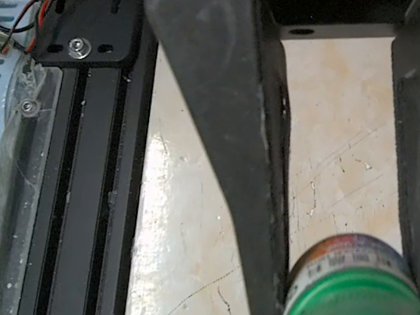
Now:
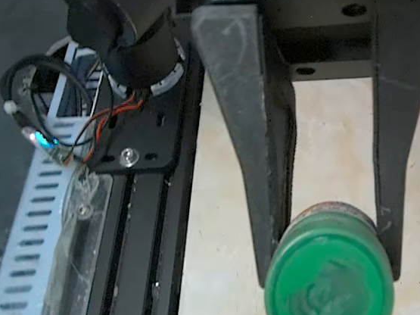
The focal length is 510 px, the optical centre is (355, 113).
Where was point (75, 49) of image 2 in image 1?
out of view
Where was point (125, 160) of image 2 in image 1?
[75, 52]
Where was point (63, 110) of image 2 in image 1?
out of view
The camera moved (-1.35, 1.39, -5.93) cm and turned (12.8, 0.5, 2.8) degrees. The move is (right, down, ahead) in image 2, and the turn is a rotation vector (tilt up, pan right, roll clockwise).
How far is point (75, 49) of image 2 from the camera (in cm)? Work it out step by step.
Match in image 1: out of view, so can't triangulate
Depth ≈ 49.6 cm
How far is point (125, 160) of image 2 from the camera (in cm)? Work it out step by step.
Match in image 1: (75, 52)
Lens distortion: small
With the camera's turn undone = (75, 52) rotated by (-12.8, -0.5, -2.8) degrees = (69, 180)
Disparity in x = 69 − 125 = -56 px
Pixels from centre = 69 − 355 = -286 px
Depth = (focal length × move right − pixels from centre × move ahead) / disparity = (510 × (-1.35) − (-286) × (-5.93)) / (-56) = (-688.5 − 1695.98) / (-56) = -2384.48 / (-56) = 42.6 cm
